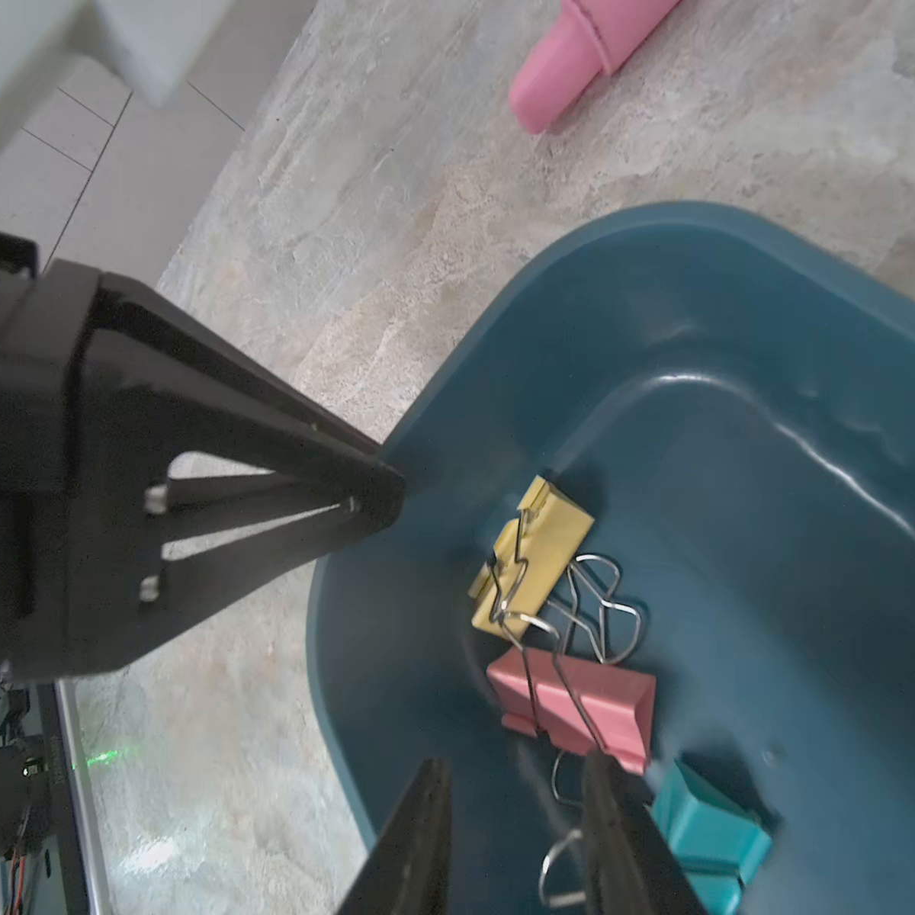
| remaining fingertip advance to the yellow clip at (556, 522) | 3.4 inches. |
| lateral and vertical gripper move to the yellow clip at (556, 522) | Right: 0.5 inches and up: 0.0 inches. |
| the pink clip at (617, 694) depth along approach from the gripper tips | 1.8 inches. |
| hand lateral shift for the pink clip at (617, 694) | Right: 1.1 inches. |
